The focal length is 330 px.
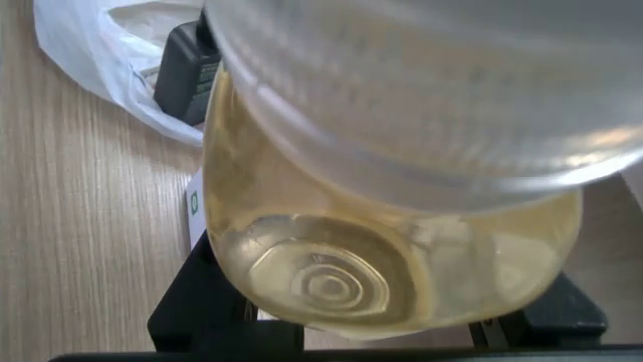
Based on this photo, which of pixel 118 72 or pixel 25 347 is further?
pixel 118 72

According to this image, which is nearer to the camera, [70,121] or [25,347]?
[25,347]

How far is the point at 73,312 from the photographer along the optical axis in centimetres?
21.9

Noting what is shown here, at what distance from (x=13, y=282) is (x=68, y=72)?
173 millimetres

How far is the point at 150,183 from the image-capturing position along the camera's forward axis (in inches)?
11.06

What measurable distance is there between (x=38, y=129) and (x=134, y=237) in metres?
0.113

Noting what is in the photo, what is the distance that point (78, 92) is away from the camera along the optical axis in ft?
0.916

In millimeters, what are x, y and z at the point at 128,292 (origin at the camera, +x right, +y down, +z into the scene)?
(-143, 83, 239)

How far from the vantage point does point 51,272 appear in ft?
0.728

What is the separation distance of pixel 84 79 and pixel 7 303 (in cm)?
18.0

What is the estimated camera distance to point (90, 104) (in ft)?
0.920

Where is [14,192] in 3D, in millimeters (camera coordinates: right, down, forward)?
(-219, 9, 231)

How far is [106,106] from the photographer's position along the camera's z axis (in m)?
0.286

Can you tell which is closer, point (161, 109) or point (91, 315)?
point (91, 315)

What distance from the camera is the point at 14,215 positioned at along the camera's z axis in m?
0.226

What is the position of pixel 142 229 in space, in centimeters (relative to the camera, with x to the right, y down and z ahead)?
(-14.4, 4.0, 26.2)

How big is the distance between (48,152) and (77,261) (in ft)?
0.297

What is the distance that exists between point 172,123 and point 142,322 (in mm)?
170

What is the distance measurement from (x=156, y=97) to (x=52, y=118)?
0.080 m

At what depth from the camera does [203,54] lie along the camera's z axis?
26.0cm

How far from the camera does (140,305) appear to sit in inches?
9.43
